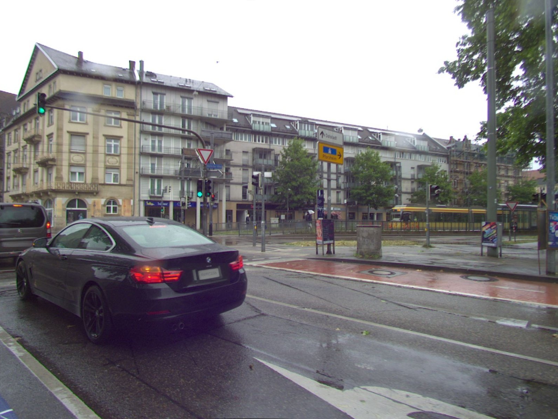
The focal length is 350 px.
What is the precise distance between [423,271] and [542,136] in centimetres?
1887

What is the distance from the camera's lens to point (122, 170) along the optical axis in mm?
42529

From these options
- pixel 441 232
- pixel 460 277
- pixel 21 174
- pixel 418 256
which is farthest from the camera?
pixel 21 174

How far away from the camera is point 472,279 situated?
896 cm

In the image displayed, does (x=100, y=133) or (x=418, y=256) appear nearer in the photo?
(x=418, y=256)

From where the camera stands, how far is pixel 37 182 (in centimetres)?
4322

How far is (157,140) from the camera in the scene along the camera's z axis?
147 ft

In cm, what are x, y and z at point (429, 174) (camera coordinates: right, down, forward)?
(2848, -653, 6846)

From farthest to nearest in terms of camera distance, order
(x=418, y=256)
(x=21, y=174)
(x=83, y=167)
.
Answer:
(x=21, y=174) > (x=83, y=167) > (x=418, y=256)

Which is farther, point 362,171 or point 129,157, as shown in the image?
point 362,171

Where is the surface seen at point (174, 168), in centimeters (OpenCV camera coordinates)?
(-1407, -540, 4589)

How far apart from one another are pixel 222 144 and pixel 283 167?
12561 millimetres

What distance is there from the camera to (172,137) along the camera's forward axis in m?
45.7

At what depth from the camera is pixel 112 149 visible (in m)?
42.2

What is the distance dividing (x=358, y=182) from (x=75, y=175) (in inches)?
1684

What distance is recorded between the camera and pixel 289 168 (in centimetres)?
5091

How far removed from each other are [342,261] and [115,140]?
3954 centimetres

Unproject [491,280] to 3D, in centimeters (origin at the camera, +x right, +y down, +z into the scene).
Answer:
(509, 166, 880)

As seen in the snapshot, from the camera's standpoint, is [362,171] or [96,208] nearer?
[96,208]

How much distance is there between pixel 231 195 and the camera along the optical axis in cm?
5391

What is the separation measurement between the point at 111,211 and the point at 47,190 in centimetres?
831

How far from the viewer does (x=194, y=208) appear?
47772mm

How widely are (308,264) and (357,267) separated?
4.88 feet
